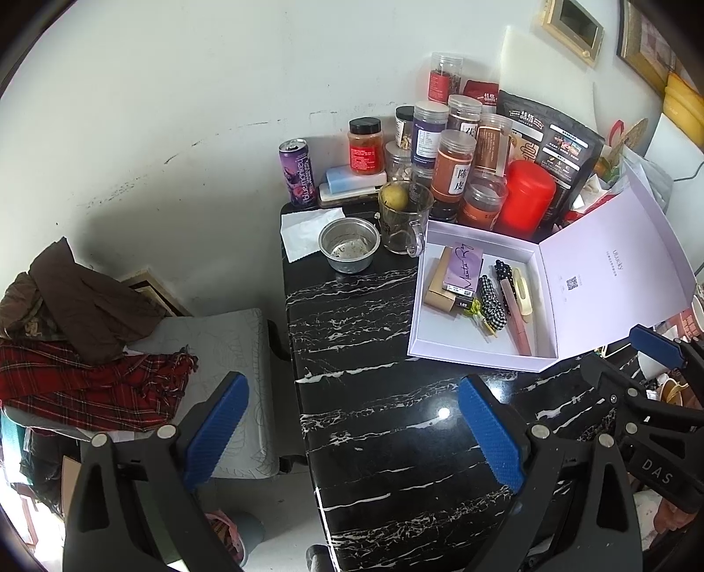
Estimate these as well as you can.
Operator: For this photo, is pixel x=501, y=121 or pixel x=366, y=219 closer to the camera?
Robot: pixel x=501, y=121
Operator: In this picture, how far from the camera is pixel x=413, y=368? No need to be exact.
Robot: roughly 37 centimetres
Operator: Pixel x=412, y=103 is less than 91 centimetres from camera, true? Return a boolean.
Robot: true
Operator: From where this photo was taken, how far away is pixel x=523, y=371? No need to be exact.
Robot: roughly 34 centimetres
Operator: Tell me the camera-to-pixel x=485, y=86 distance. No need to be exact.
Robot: roughly 37 centimetres
